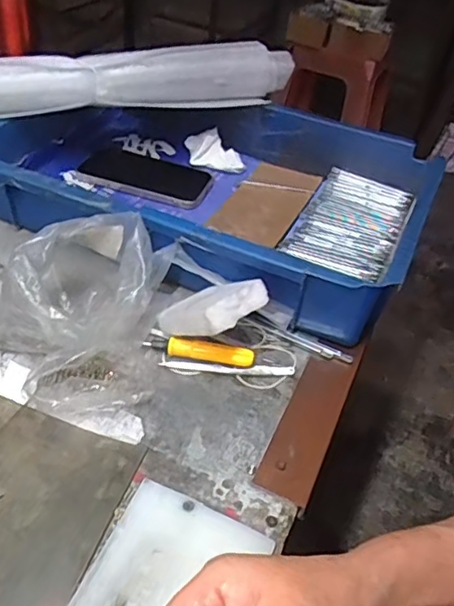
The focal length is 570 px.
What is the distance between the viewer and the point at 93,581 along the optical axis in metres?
0.32

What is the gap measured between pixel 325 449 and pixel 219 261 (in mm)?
171

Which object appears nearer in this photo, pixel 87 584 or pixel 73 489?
pixel 87 584

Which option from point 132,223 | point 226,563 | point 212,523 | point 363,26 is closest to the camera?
point 226,563

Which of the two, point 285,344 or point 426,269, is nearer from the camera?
point 285,344

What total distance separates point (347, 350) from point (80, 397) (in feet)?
0.72

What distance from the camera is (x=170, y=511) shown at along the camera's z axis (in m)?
0.36

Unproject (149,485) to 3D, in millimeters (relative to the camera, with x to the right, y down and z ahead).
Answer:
(-51, 119, 369)

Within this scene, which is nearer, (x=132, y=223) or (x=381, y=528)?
(x=132, y=223)

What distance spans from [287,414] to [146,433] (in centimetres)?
10.6

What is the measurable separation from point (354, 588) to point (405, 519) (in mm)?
879

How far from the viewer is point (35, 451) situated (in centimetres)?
38.4

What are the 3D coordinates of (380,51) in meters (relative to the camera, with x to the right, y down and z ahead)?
(0.380, -0.623, 1.445)

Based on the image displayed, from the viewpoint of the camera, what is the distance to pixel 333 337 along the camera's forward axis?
1.602 feet

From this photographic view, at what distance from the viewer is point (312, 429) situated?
42.2 cm

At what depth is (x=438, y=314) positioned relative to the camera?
157.0 cm

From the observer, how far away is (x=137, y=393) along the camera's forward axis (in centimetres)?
40.8

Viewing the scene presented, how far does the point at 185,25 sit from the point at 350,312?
207.0 centimetres

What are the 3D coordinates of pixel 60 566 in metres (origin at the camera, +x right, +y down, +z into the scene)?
(-0.098, 0.155, 0.331)

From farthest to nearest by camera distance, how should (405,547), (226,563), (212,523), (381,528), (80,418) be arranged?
1. (381,528)
2. (80,418)
3. (212,523)
4. (405,547)
5. (226,563)

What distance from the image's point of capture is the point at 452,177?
6.215 feet

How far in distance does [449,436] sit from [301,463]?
0.89 m

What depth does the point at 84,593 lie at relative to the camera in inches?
12.38
